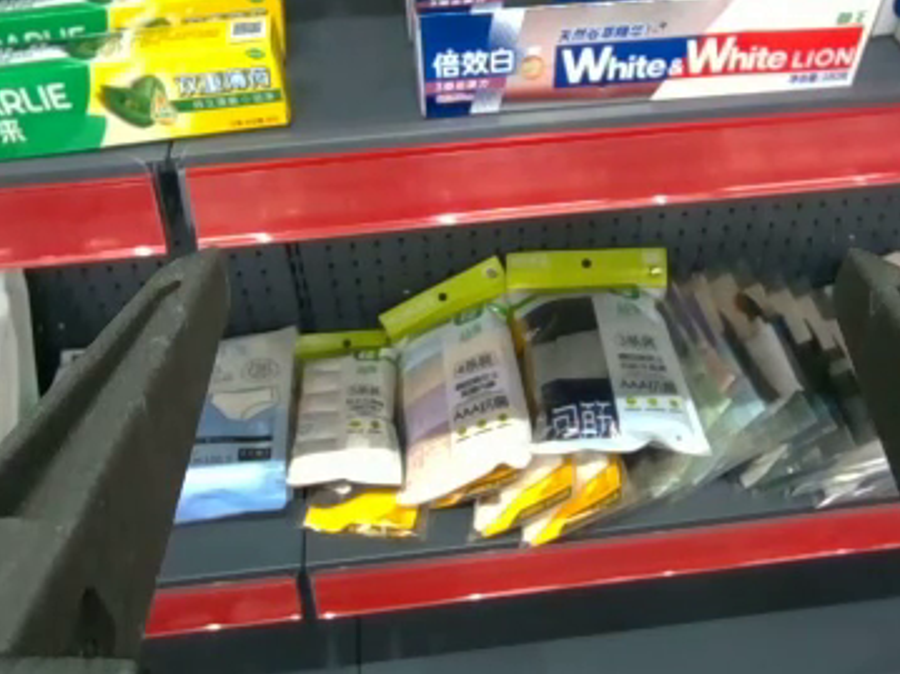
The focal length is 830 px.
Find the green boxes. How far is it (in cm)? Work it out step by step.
Pixel: (94, 83)
Edges: (72, 41), (85, 148)
Apparent span = √((85 − 72)² + (148 − 41)²) = 108 px
Actual span ≈ 5.0 cm
Distance = focal length × actual span / apparent span = 830 × 5.0 / 108 = 38.4 cm
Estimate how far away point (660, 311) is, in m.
0.765
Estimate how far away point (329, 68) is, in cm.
45.6
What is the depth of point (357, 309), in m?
0.825
